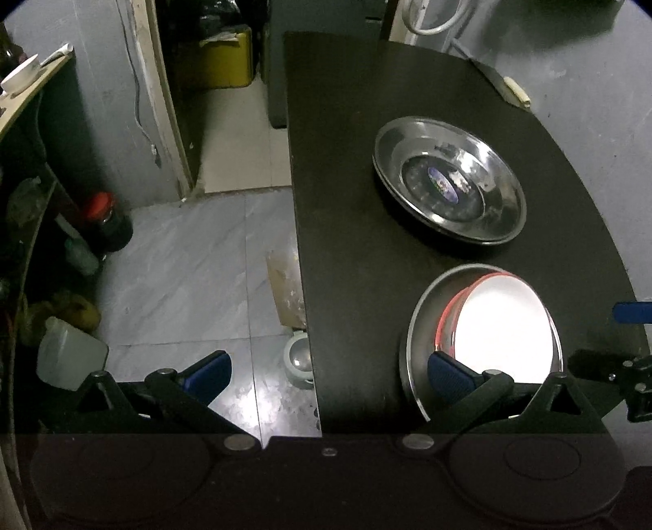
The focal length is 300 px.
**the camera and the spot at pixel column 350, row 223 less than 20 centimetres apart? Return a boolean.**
false

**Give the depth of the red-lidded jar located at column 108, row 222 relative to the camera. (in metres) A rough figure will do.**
It's about 0.88 metres away.

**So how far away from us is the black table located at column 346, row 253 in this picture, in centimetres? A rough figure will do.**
Looks like 24 centimetres.

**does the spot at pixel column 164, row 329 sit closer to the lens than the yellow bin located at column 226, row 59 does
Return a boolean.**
true

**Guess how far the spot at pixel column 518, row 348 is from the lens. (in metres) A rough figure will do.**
0.16 metres or so.

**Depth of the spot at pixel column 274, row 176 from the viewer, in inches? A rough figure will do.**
The spot at pixel column 274, row 176 sits about 48 inches away.

